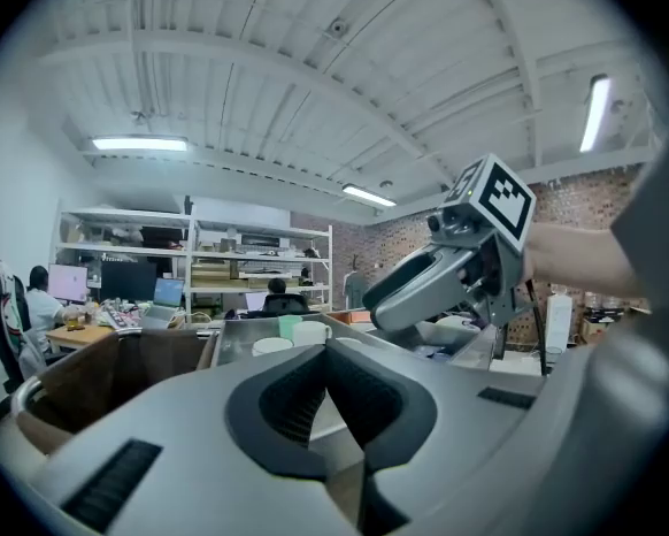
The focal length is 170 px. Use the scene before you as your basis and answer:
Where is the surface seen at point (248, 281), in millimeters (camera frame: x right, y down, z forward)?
(-1030, 170, 1946)

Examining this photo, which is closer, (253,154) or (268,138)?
(268,138)

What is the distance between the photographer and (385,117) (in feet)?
4.603

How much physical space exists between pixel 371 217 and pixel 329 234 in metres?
1.918

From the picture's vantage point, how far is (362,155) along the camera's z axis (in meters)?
2.215

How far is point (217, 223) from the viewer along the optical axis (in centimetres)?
181.9

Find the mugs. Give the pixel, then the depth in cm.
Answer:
[307, 332], 38.3 cm

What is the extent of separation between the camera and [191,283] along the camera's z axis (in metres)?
1.605

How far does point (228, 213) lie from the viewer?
144.95 inches

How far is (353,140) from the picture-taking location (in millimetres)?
1890

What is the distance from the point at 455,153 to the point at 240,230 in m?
3.319

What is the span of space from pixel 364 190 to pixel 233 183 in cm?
210.7

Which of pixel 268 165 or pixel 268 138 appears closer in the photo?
pixel 268 138

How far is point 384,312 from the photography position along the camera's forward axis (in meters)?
0.123

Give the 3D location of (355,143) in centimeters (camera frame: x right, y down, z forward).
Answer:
(29.6, -162.5, 193.3)

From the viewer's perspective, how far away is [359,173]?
268.5cm

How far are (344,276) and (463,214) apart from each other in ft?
14.765

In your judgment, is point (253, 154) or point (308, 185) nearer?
point (253, 154)
